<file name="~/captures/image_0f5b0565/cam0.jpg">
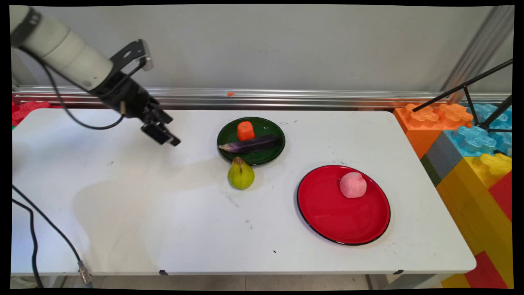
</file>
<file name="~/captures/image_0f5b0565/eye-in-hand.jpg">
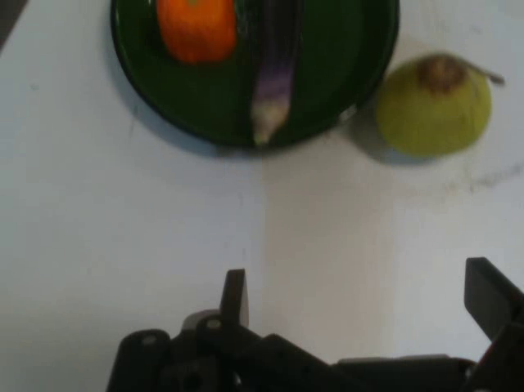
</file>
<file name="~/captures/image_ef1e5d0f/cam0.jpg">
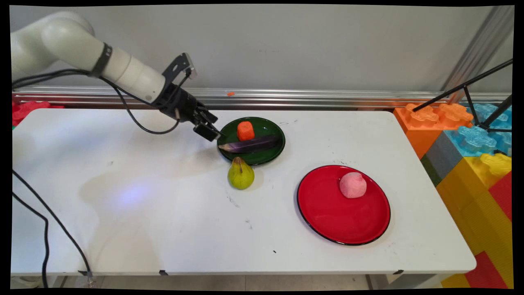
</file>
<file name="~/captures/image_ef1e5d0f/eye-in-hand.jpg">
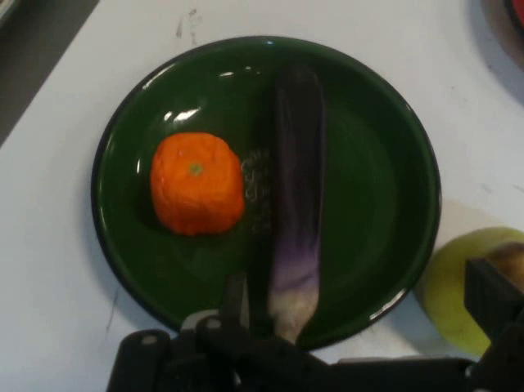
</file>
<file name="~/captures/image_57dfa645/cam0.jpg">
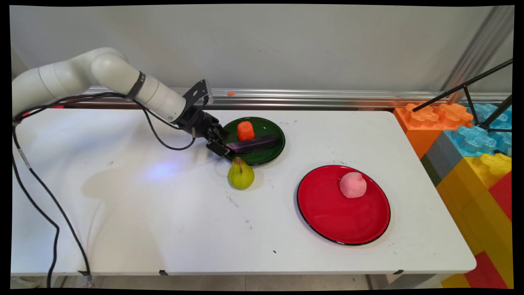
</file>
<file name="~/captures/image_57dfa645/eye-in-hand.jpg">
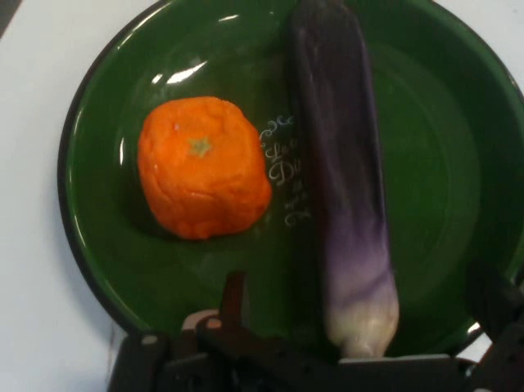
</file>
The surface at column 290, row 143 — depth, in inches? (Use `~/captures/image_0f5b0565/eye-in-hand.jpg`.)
~14.3 in.
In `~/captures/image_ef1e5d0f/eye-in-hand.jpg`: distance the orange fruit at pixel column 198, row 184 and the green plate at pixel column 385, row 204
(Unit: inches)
~5.1 in.
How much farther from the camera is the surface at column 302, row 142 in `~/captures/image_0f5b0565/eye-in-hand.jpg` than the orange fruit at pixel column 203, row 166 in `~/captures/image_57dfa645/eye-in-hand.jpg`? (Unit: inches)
7.4 in.
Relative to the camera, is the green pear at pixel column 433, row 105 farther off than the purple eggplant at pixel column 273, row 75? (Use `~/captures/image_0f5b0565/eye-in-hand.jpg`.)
No.
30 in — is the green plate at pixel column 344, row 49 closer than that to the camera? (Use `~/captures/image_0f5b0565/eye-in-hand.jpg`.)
Yes.
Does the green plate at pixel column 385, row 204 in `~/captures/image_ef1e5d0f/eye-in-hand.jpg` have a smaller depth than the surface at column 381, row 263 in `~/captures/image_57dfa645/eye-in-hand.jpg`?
No.
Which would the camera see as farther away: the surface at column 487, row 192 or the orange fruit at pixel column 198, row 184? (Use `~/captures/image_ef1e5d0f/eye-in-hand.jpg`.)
The surface at column 487, row 192.
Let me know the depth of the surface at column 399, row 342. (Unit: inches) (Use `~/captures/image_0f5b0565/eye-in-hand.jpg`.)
~14.1 in.
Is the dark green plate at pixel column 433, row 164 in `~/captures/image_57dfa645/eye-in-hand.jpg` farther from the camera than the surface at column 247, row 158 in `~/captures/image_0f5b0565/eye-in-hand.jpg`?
No.
